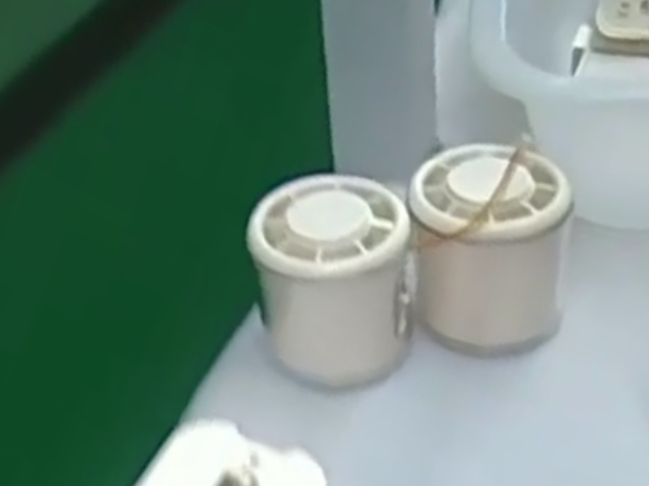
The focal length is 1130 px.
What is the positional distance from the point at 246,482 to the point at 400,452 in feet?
0.729

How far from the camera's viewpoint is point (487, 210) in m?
0.397

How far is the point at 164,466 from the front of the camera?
6.87 inches

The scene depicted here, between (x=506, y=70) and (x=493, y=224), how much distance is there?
0.230 feet

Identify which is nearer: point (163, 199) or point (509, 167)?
point (509, 167)

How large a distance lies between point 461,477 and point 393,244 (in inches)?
3.22

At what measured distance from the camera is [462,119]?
1.765 feet

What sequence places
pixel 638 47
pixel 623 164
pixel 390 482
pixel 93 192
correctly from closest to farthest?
1. pixel 390 482
2. pixel 623 164
3. pixel 638 47
4. pixel 93 192

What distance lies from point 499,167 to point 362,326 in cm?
7.7

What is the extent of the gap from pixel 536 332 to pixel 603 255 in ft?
0.202

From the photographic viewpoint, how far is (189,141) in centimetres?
89.7

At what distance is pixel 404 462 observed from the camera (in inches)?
15.33

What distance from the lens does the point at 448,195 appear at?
0.407 meters

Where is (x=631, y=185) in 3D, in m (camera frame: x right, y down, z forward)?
(0.121, -0.023, 0.456)

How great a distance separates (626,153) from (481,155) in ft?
0.188

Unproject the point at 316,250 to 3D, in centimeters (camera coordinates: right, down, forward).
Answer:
(-0.3, 0.3, 39.1)

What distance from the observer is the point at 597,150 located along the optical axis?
17.23 inches

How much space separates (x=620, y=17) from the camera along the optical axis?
52.6cm

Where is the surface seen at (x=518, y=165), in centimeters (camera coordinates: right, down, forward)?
(7.0, -2.8, 41.5)

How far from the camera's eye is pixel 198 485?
0.565 feet

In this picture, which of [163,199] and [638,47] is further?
[163,199]

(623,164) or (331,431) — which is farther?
(623,164)

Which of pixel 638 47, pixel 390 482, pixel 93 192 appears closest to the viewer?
pixel 390 482
